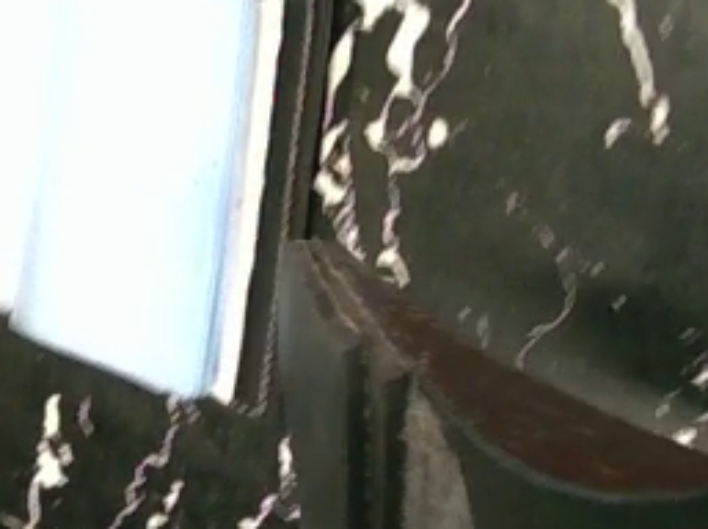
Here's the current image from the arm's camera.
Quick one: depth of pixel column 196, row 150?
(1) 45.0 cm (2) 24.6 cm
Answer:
2
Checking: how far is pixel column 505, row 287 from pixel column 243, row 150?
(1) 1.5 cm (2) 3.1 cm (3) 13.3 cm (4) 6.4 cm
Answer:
4
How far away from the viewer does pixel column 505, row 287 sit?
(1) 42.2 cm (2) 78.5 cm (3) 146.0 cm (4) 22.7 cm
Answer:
4
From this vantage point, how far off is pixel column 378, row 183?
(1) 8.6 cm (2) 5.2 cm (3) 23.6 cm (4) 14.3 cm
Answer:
3
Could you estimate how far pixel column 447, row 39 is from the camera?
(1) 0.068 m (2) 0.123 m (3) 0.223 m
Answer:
3
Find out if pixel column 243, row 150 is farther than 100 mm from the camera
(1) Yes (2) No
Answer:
1
